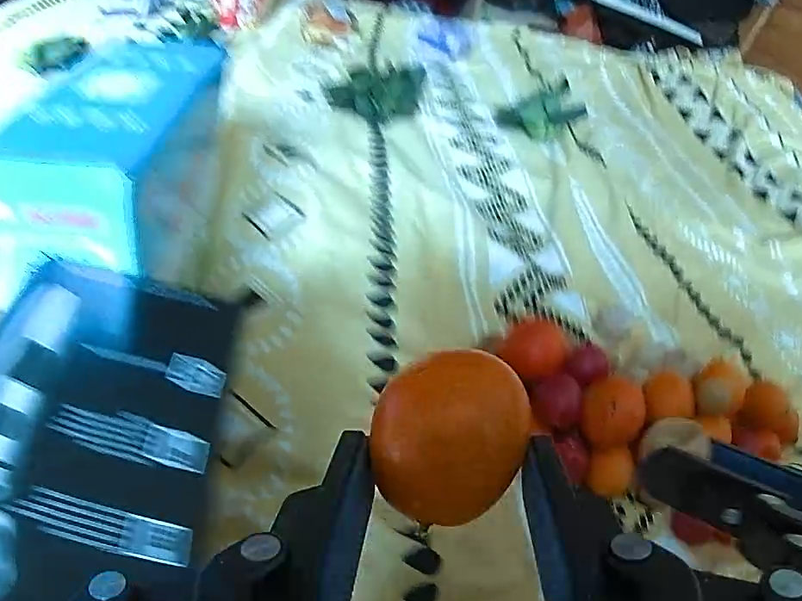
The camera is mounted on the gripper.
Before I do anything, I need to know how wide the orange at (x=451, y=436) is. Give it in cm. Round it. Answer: 3
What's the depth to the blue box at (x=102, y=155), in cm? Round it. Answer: 15
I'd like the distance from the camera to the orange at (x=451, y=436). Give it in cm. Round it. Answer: 10
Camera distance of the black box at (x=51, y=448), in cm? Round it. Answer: 11
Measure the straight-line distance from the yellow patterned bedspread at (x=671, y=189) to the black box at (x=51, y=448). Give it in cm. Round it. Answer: 73
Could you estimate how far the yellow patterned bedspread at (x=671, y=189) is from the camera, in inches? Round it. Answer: 26
